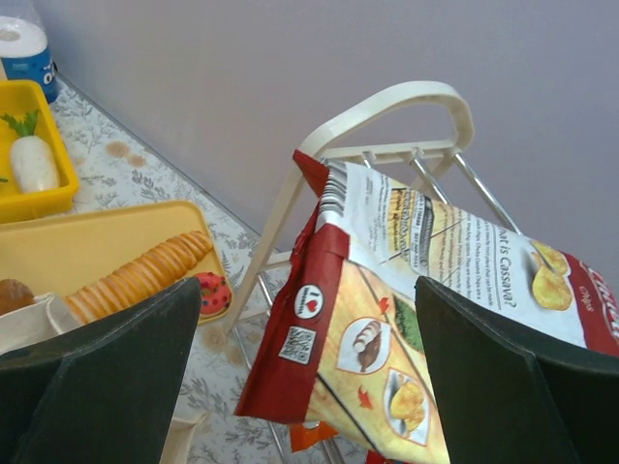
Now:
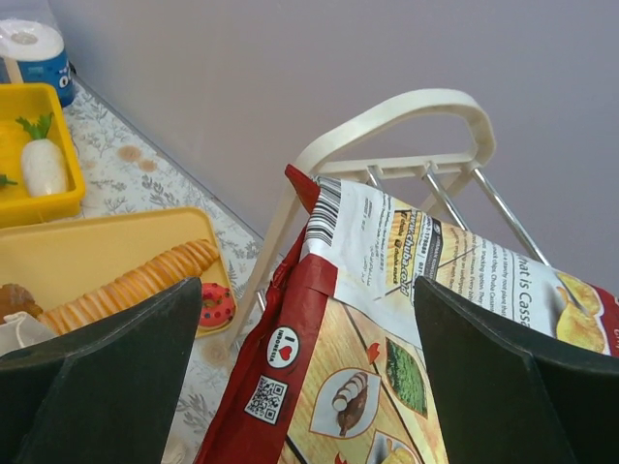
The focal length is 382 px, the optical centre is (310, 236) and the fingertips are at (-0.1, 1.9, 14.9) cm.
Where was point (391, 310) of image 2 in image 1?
[395, 271]
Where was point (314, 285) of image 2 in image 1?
[331, 249]
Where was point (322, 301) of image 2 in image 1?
[339, 263]
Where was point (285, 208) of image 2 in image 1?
[288, 192]
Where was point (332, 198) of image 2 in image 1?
[340, 176]
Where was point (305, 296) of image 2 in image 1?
[325, 259]
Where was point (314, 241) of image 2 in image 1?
[329, 213]
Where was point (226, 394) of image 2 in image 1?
[261, 343]
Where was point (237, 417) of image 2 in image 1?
[273, 362]
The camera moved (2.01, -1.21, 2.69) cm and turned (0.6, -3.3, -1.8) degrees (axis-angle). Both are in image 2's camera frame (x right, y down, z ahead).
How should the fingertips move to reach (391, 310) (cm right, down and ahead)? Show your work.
Same point in image 1: (395, 271)
Lens distortion: small
Without the rotation = (395, 271) rotated by (-0.6, 3.3, 1.8) degrees = (417, 279)
Parallax in y = 279 - 310 = -31 px
Pixels from centre = 279 - 236 = 43 px
Depth = (focal length × move down - pixels from centre × move ahead) / parallax = (382 × (-1.21) - 43 × 2.69) / (-31) = (-462.22 - 115.67) / (-31) = -577.89 / (-31) = 18.6 cm
Right of the camera = (x - centre x) × depth / focal length = (391 - 310) × 18.6 / 382 = 3.9 cm
Down from the camera = (y - centre y) × depth / focal length = (310 - 236) × 18.6 / 382 = 3.6 cm
Offset = (right, down, depth) - fingertips = (3.9, 3.6, 18.6) - (-0.1, 1.9, 14.9) = (4.0, 1.7, 3.7) cm
Is that point where the fingertips would close? no
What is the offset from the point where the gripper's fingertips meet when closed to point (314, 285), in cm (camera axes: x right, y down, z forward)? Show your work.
Same point in image 1: (331, 249)
Lens distortion: small
Without the rotation = (331, 249) rotated by (-0.6, 3.3, 1.8) degrees = (353, 254)
Parallax in x = 353 - 314 = 39 px
Pixels from centre = 353 - 310 = 43 px
Depth = (focal length × move right - pixels from centre × move ahead) / parallax = (382 × 2.01 - 43 × 2.69) / 39 = (767.82 - 115.67) / 39 = 652.15 / 39 = 16.7 cm
Right of the camera = (x - centre x) × depth / focal length = (314 - 310) × 16.7 / 382 = 0.2 cm
Down from the camera = (y - centre y) × depth / focal length = (285 - 236) × 16.7 / 382 = 2.1 cm
Offset = (right, down, depth) - fingertips = (0.2, 2.1, 16.7) - (-0.1, 1.9, 14.9) = (0.3, 0.2, 1.8) cm
Is that point where the fingertips would close? maybe
